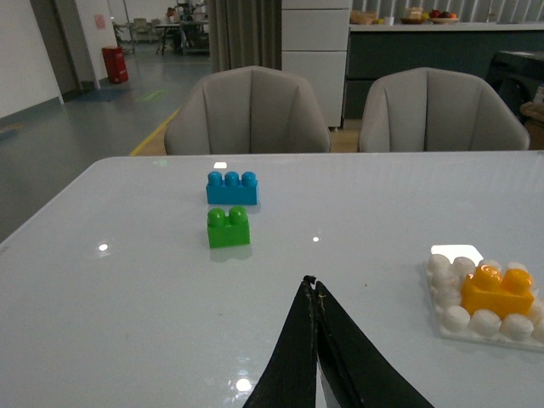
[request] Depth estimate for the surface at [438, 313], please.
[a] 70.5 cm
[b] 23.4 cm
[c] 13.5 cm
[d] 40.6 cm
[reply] d
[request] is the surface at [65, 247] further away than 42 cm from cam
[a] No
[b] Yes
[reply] b
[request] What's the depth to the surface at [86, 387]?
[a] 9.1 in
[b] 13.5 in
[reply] b
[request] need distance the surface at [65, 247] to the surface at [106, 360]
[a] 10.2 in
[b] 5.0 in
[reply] a
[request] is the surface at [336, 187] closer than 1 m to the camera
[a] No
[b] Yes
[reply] b
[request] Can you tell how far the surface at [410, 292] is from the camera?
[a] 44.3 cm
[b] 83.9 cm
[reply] a
